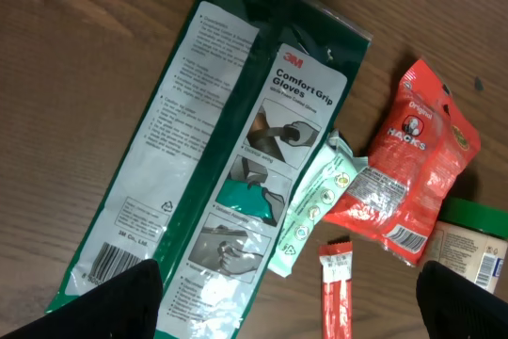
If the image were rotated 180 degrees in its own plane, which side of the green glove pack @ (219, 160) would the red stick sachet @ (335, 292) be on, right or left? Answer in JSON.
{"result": "left"}
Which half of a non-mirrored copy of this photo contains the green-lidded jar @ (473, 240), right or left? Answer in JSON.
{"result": "right"}
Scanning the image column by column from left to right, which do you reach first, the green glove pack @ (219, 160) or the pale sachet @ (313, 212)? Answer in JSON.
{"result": "the green glove pack"}
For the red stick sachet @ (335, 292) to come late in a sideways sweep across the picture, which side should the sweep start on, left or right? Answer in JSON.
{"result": "left"}
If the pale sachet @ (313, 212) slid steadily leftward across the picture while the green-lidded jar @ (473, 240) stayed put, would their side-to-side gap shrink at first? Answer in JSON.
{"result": "no"}
